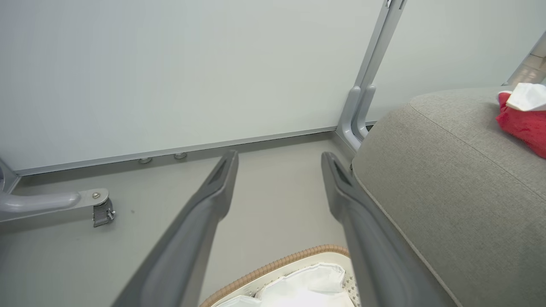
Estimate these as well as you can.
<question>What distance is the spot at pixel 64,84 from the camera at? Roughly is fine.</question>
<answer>0.39 m</answer>
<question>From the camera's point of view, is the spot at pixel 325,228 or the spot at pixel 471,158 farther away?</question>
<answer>The spot at pixel 325,228</answer>
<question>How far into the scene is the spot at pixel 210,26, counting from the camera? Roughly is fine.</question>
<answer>0.42 m</answer>
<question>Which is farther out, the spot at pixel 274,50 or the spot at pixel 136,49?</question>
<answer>The spot at pixel 274,50</answer>
